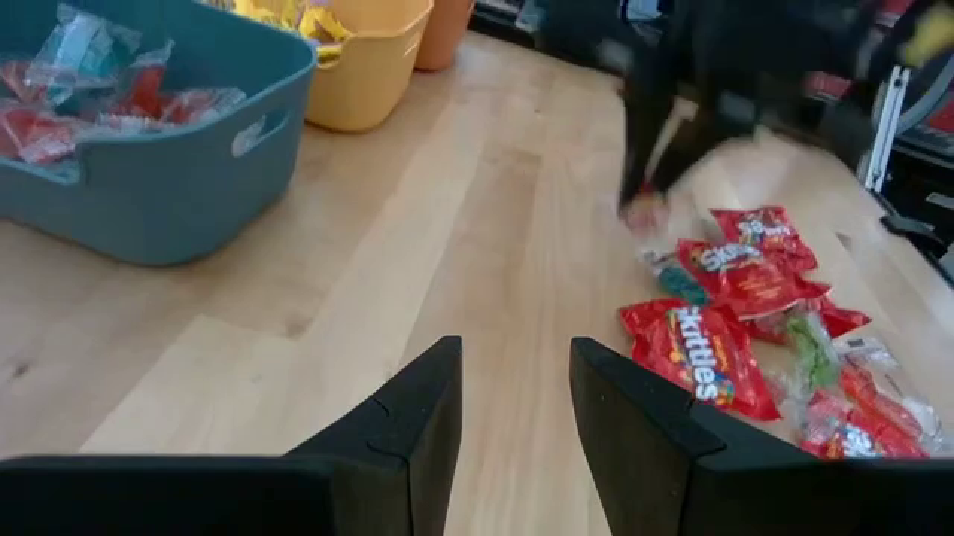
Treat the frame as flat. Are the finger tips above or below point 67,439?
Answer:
Above
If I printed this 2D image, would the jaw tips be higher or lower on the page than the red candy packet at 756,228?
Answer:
Lower
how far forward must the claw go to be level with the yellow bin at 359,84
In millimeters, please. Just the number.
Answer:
263
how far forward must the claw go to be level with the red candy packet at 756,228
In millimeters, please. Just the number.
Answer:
263
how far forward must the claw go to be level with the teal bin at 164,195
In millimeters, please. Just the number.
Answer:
99
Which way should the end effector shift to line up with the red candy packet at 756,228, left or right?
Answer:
right
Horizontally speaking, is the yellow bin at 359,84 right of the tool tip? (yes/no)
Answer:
No
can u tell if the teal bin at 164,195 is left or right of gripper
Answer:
left
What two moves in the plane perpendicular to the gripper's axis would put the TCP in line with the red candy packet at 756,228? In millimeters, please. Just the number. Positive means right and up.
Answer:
[201, -39]
